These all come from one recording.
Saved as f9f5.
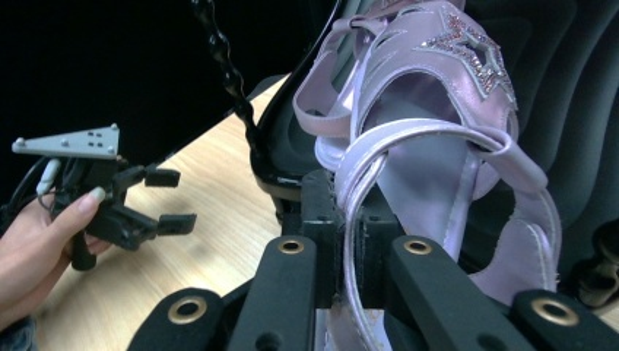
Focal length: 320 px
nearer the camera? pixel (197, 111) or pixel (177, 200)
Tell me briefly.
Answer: Pixel (177, 200), by the look of it.
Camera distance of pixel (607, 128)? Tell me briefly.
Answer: Approximately 17 centimeters.
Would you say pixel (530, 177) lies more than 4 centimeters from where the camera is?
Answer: yes
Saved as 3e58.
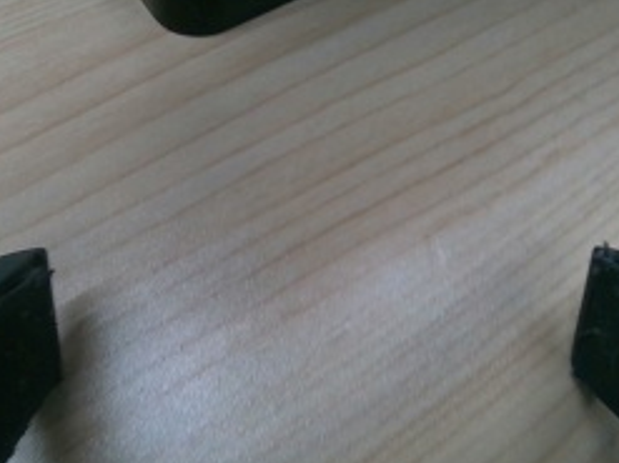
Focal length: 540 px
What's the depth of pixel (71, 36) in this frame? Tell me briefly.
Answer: Estimated at 13 centimeters.
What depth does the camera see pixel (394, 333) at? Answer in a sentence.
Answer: It's roughly 10 centimeters from the lens.
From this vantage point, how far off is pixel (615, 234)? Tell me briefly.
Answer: 11 centimeters or so.
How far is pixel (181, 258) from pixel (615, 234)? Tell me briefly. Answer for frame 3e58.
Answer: Around 9 centimeters.
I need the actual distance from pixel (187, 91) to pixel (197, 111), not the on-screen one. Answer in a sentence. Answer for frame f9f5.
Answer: I'd say 8 centimeters.
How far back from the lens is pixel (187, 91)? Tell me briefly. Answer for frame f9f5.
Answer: Estimated at 103 centimeters.
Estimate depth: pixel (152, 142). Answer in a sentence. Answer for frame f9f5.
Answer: Pixel (152, 142) sits about 100 centimeters away.
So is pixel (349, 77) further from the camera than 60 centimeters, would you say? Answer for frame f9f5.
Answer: no
